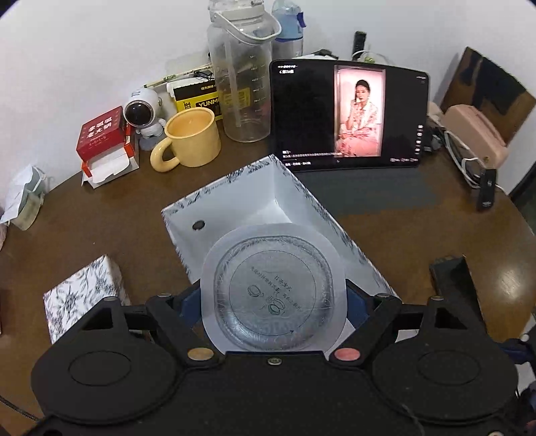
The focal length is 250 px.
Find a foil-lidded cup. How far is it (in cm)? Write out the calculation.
Position in the image: (273, 289)
Edges: (200, 290), (346, 290)
Apparent size = 346 - 200 = 146 px
Physical size: about 7.4 cm
Distance from the camera = focal length * physical size / apparent size = 250 * 7.4 / 146 = 12.7 cm
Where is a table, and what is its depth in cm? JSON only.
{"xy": [101, 218], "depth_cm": 38.5}
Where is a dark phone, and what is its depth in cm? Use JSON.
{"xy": [452, 278], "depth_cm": 30.4}
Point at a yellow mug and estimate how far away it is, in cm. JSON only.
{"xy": [190, 139], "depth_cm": 38.2}
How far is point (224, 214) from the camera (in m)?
0.34
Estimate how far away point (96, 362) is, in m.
0.05
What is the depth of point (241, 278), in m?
0.12
